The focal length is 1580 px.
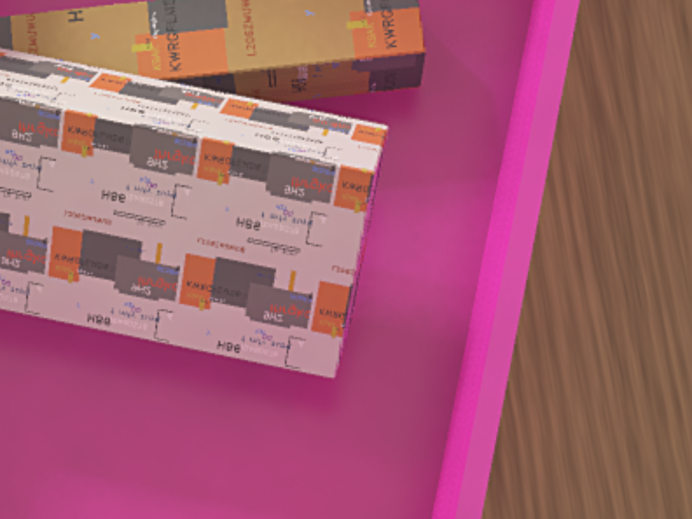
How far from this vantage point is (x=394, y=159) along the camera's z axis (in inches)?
27.32

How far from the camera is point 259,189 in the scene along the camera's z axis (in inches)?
23.40

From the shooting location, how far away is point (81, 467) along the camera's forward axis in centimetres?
65.8

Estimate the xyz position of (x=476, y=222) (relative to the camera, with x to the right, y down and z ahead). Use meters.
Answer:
(0.056, -0.016, 0.687)

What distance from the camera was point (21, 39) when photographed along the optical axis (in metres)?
0.66

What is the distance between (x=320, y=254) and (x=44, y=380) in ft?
0.48

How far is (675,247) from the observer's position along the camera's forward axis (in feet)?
2.26

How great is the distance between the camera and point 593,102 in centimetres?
70.5

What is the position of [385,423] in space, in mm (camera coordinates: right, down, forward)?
(17, 69, 664)

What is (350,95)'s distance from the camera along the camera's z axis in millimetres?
701

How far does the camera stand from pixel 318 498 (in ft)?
2.15

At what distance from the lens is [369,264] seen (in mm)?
682

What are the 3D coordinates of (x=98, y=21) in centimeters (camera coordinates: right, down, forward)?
(-10.4, -10.0, 66.4)
